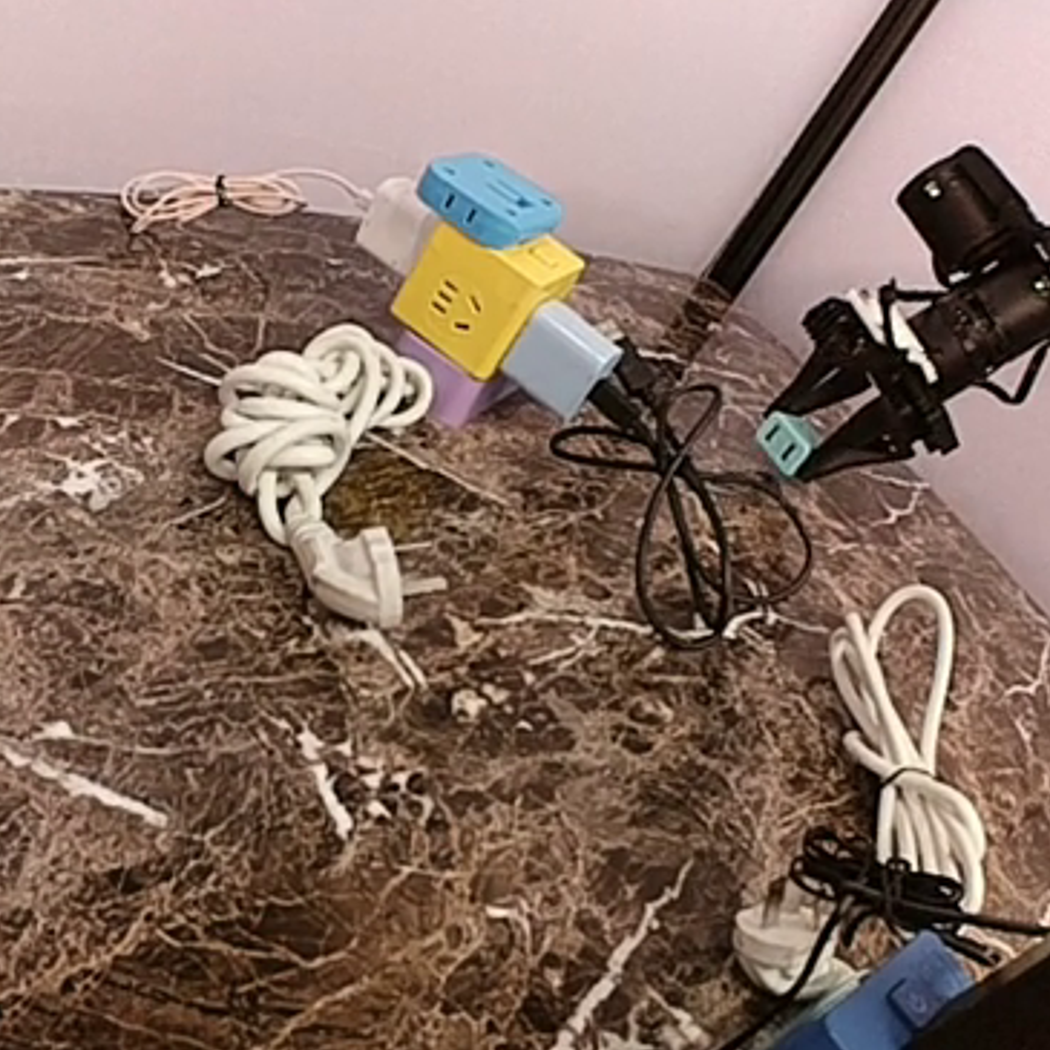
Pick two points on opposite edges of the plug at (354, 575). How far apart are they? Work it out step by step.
True size: about 3.1 cm
Edge pixels: (328, 605), (389, 537)
Size in pixels = sqrt((389 - 328)^2 + (605 - 537)^2) = 91 px
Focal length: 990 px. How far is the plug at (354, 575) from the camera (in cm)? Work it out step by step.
Distance = focal length * true size / size in pixels = 990 * 3.1 / 91 = 33.7 cm
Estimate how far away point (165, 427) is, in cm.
37.7
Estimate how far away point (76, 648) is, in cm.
28.6
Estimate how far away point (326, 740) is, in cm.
30.9
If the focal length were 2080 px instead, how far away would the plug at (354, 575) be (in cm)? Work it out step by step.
Distance = focal length * true size / size in pixels = 2080 * 3.1 / 91 = 70.9 cm
